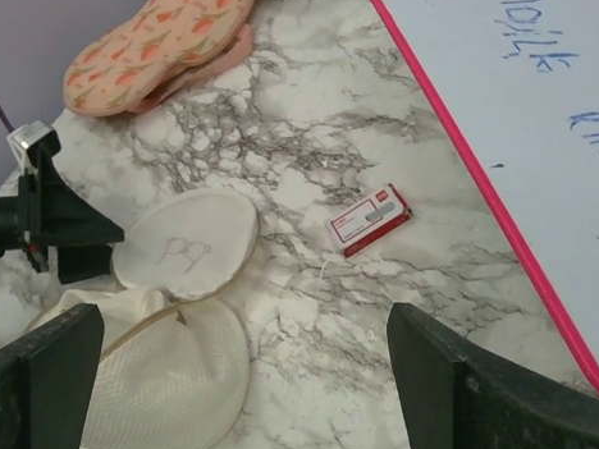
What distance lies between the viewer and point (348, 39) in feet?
2.134

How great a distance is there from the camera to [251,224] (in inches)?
21.91

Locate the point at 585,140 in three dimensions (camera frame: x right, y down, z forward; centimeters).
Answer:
(16.2, -4.8, 32.4)

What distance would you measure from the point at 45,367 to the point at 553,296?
8.61 inches

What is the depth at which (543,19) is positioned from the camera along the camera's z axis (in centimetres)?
40.8

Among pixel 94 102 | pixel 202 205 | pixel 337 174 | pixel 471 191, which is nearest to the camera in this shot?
pixel 471 191

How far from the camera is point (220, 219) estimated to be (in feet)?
1.913

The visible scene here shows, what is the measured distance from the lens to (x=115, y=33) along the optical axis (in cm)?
77.4

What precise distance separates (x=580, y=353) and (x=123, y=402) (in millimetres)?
325

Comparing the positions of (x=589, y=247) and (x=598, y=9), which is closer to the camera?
(x=589, y=247)

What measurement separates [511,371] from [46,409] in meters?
0.088

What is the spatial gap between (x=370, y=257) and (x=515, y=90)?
204mm

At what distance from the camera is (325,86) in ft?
2.065

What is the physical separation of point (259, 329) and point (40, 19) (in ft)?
1.930

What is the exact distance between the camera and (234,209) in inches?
23.19

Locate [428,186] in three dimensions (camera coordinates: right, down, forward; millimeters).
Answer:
(117, -35, 517)

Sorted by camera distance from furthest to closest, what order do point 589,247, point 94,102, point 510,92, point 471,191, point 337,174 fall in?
point 94,102 → point 337,174 → point 471,191 → point 510,92 → point 589,247

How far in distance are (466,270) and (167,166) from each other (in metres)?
0.379

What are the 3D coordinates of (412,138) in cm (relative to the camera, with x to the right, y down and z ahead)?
(10.9, -8.3, 54.9)

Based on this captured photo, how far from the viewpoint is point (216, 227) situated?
575 millimetres

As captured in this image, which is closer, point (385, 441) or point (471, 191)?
point (385, 441)

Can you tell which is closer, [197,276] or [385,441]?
[385,441]

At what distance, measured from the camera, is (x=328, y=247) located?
1.730ft
